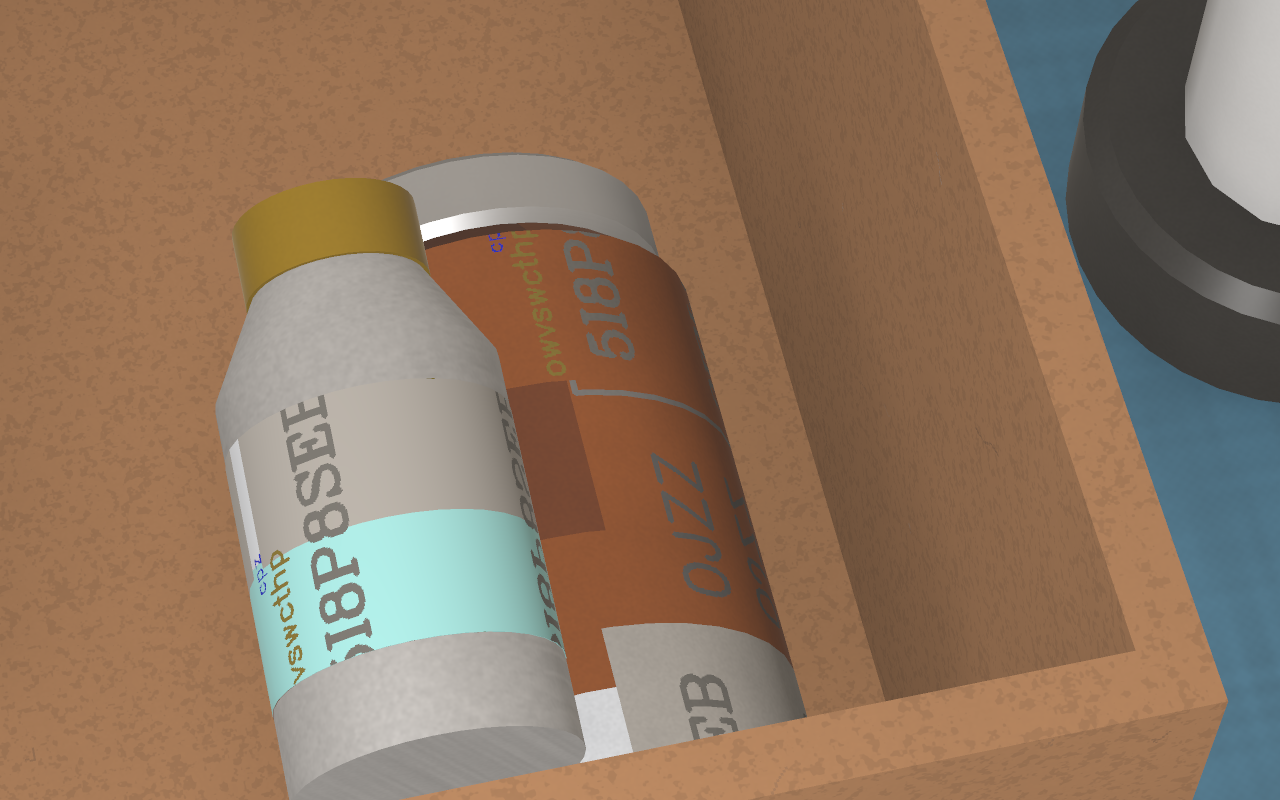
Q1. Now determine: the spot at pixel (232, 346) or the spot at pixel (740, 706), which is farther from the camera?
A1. The spot at pixel (232, 346) is further.

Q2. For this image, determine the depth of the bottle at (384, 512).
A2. The camera is 56.9 centimetres from the bottle at (384, 512).

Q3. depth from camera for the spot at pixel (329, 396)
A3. That's 57.7 centimetres.

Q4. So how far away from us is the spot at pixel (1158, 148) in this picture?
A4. It's about 71.2 centimetres away.

